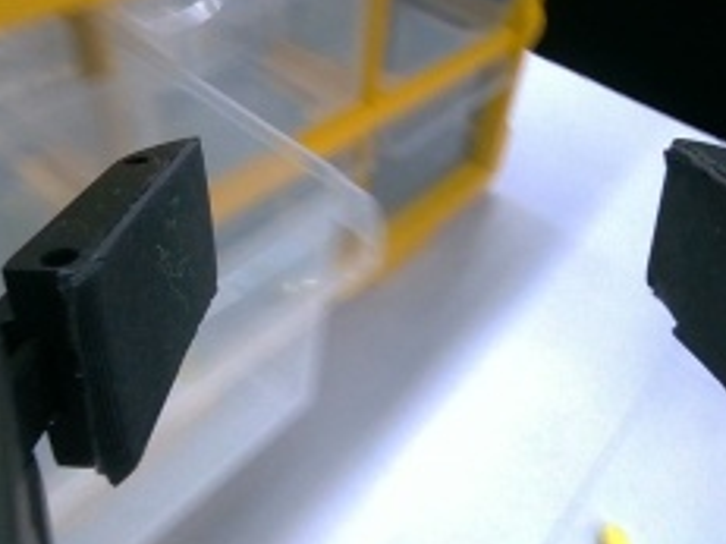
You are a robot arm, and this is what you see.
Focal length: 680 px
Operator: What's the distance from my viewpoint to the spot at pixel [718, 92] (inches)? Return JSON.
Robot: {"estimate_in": 39.1}
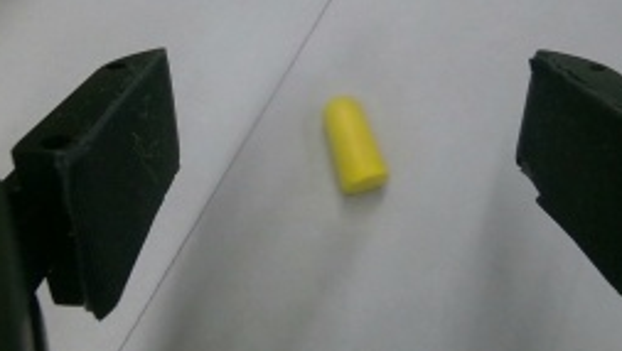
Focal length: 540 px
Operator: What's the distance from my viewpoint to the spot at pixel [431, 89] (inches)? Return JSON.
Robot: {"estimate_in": 5.9}
